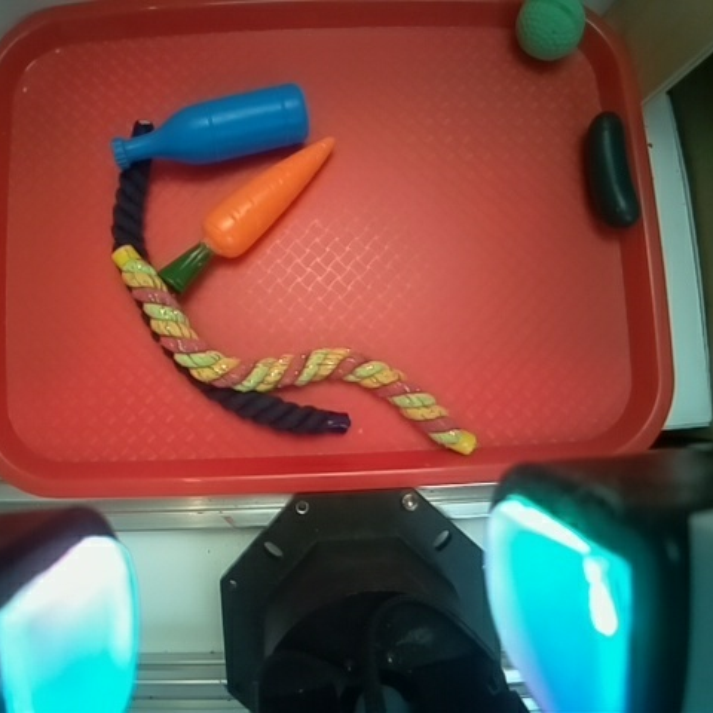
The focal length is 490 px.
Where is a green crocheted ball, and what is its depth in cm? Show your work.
Location: (548, 25)
Edge pixels: (516, 31), (583, 31)
Apparent size = 583 − 516 = 67 px
Physical size ≈ 3.9 cm
Distance = focal length × physical size ÷ apparent size = 490 × 3.9 ÷ 67 = 28.5 cm
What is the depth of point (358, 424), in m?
0.28
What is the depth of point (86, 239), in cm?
28.2
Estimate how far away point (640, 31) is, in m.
0.27
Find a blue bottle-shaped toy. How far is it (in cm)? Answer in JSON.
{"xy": [222, 125], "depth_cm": 26.2}
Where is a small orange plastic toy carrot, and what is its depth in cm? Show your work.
Location: (262, 204)
Edge pixels: (172, 288), (319, 141)
Apparent size = √((319 − 172)² + (288 − 141)²) = 208 px
Physical size ≈ 11.9 cm
Distance = focal length × physical size ÷ apparent size = 490 × 11.9 ÷ 208 = 28.0 cm
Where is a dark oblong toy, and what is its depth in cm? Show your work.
Location: (611, 170)
Edge pixels: (585, 175), (629, 167)
Apparent size = √((629 − 585)² + (175 − 167)²) = 45 px
Physical size ≈ 2.4 cm
Distance = focal length × physical size ÷ apparent size = 490 × 2.4 ÷ 45 = 26.1 cm
